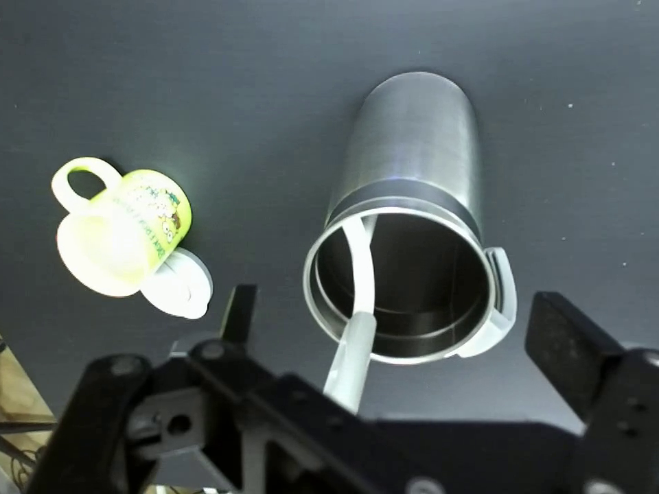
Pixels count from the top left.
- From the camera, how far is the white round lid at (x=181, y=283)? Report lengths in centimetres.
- 53.0 centimetres from the camera.
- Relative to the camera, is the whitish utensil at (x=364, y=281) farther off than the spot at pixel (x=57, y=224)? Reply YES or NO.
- NO.
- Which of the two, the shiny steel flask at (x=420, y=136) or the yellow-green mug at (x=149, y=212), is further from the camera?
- It would be the yellow-green mug.
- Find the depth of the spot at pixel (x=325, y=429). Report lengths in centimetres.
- Looks like 8.4 centimetres.
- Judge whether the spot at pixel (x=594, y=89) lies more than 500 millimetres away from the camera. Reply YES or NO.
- NO.
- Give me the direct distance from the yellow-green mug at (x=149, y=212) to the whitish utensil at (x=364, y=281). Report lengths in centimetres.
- My estimate is 27.2 centimetres.
